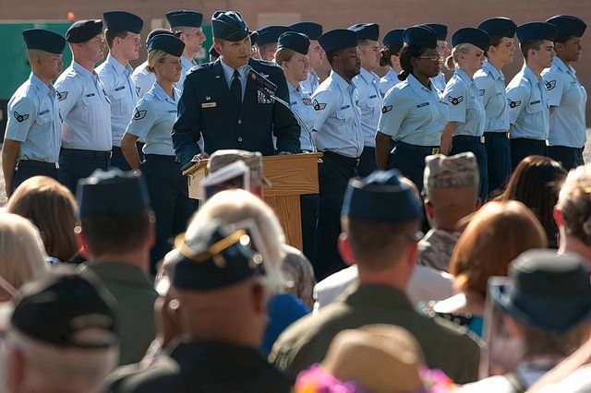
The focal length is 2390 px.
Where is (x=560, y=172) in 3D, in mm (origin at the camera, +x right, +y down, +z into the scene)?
(1135, -101, 10250)

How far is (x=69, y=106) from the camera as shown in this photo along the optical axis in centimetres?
1762

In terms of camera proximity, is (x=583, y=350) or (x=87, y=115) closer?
(x=583, y=350)

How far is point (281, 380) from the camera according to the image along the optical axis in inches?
193

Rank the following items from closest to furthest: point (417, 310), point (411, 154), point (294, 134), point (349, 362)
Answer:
point (349, 362) < point (417, 310) < point (294, 134) < point (411, 154)

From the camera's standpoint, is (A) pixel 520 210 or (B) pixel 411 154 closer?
(A) pixel 520 210

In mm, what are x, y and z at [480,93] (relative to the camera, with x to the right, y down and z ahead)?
(1657, -922, 21391)

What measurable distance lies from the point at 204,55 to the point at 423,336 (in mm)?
35196

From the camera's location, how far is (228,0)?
50.5 m

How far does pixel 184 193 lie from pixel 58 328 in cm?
1309

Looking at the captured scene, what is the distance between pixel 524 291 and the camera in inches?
196

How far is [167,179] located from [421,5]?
32.9 metres

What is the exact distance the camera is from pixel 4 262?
7.02 metres

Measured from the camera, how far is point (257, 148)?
1513 centimetres

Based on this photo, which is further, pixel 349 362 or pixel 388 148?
pixel 388 148

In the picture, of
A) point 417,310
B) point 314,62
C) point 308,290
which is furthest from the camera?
point 314,62

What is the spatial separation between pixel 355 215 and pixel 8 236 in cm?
120

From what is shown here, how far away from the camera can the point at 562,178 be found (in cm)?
1021

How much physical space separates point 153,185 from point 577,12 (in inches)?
1272

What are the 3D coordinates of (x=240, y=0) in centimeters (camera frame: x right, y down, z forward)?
(-115, -411, 5003)

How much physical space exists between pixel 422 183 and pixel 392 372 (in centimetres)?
1466

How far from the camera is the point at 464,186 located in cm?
935

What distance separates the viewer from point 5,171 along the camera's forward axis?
1627cm
